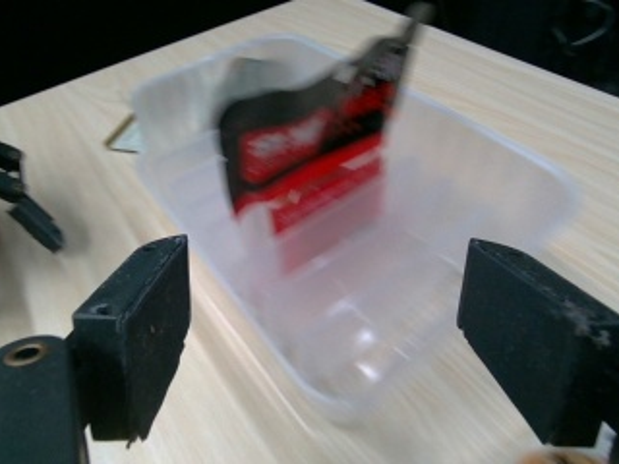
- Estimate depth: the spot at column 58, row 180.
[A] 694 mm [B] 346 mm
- [B]
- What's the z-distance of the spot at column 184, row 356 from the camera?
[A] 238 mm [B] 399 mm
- [A]
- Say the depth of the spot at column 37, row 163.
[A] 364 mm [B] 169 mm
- [A]
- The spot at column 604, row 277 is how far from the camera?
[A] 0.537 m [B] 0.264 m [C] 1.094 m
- [B]
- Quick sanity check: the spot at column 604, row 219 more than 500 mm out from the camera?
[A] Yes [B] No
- [B]
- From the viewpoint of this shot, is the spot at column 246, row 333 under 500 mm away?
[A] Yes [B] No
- [A]
